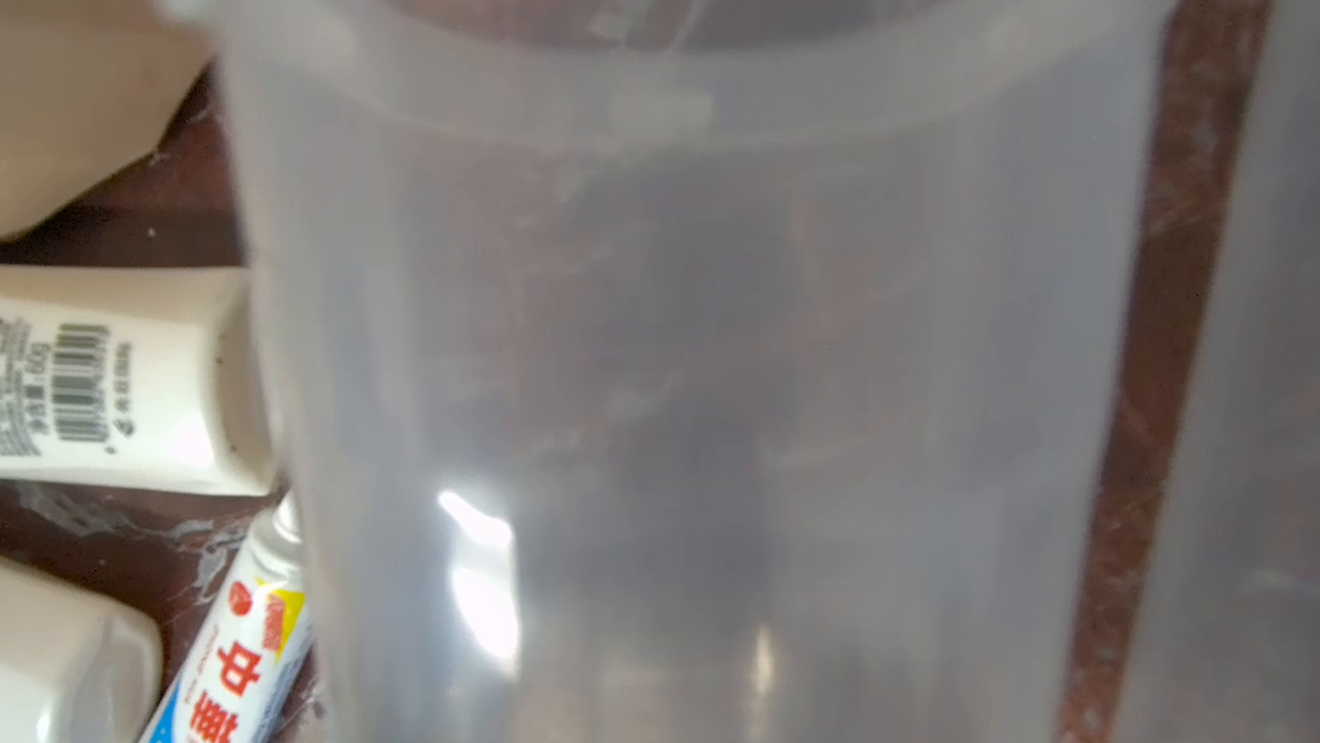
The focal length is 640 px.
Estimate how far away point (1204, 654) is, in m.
0.12
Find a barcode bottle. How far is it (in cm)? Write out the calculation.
Pixel: (7, 376)
Endpoints: (18, 479), (23, 266)
Apparent size = √((23 - 18)² + (479 - 266)²) = 213 px
Physical size ≈ 3.6 cm
Depth = focal length × physical size / apparent size = 640 × 3.6 / 213 = 10.8 cm
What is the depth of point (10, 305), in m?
0.11
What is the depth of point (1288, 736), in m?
0.12
